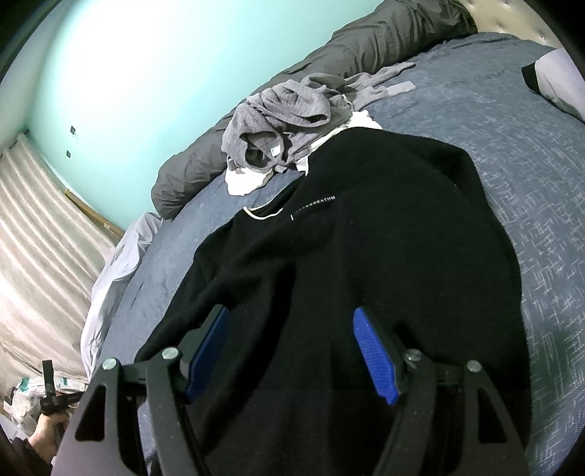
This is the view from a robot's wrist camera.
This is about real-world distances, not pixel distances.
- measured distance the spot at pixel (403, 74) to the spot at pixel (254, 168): 20.9 in
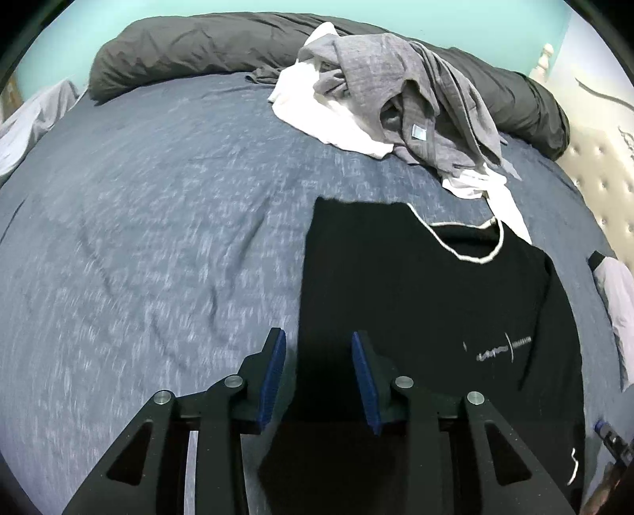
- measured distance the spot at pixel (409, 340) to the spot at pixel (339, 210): 5.2 in
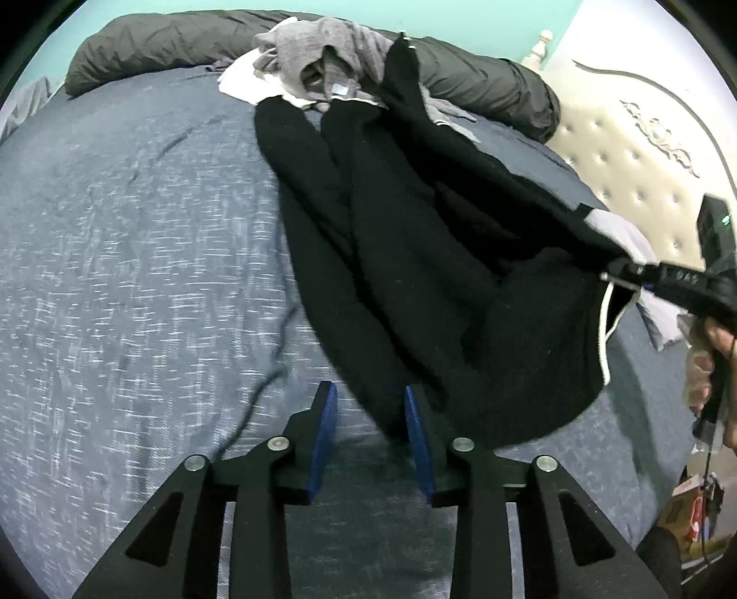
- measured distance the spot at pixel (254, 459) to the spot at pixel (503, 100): 43.9 in
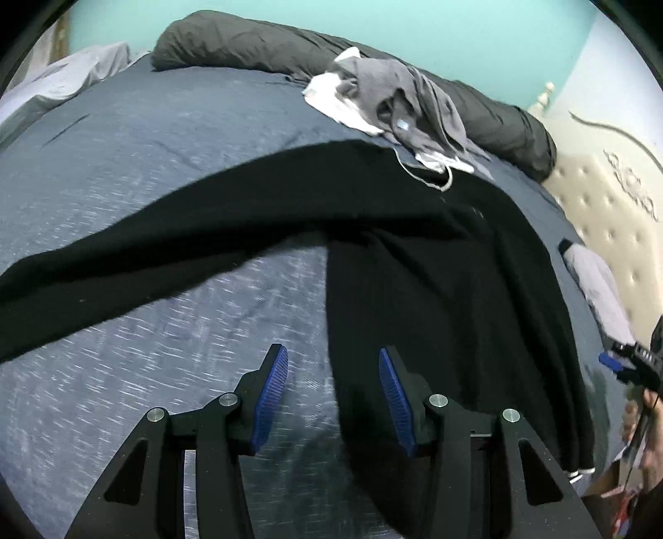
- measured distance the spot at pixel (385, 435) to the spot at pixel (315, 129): 18.9 in
